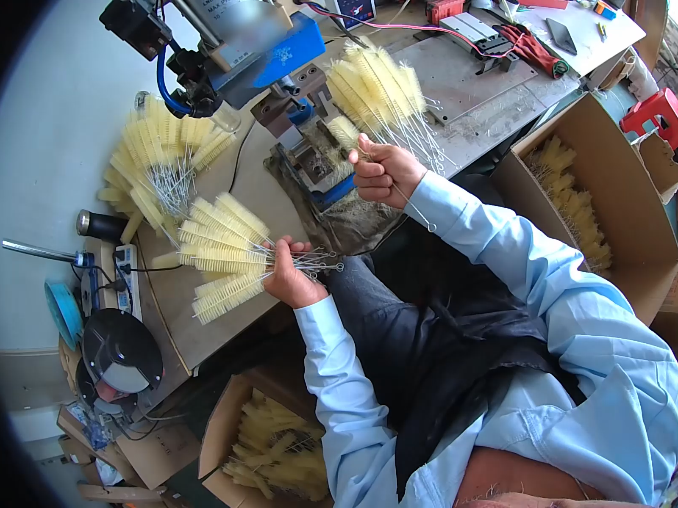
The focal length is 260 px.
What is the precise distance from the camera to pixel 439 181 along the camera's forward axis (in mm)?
318

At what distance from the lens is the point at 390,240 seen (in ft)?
3.737

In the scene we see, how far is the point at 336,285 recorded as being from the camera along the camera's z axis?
49.8 centimetres

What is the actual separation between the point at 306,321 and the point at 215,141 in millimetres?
448

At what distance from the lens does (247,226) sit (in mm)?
417

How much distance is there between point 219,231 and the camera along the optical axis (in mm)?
389

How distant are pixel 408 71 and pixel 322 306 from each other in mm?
450

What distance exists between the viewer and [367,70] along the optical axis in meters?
0.338

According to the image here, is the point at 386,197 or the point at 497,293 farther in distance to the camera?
the point at 497,293

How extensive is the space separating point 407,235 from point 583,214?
73.4 centimetres

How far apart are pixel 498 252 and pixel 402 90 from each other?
12.53 inches

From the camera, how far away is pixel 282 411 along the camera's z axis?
0.624 metres

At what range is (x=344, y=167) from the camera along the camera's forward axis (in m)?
0.416

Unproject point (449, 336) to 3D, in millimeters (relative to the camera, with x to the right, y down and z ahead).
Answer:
(197, 152, 425)

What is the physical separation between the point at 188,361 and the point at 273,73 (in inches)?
24.88

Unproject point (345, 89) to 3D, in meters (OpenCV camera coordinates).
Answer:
(0.003, -0.265, 0.360)

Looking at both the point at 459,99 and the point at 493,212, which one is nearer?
the point at 493,212

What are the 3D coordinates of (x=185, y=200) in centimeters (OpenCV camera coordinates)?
(-36.9, -12.3, 53.1)

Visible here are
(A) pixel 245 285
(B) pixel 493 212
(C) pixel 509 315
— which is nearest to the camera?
(B) pixel 493 212

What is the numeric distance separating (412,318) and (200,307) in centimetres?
38.9

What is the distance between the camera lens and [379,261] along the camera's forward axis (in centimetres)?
109.5

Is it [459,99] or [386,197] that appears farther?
[459,99]

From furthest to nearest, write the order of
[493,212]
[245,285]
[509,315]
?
[509,315], [245,285], [493,212]
